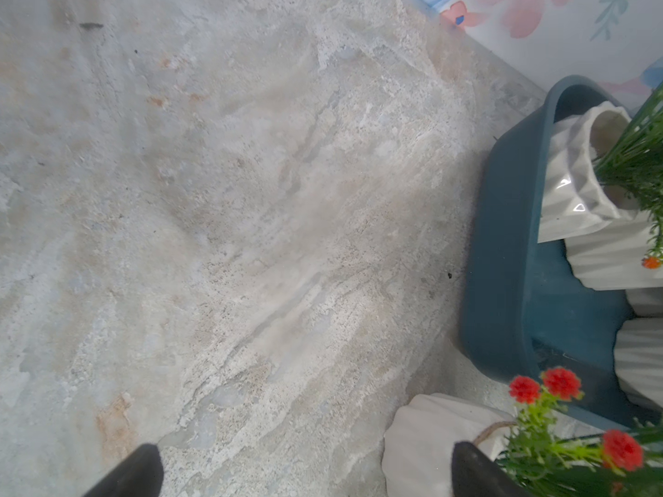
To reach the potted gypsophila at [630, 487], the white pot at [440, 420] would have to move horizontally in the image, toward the right.
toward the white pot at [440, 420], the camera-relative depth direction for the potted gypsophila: farther
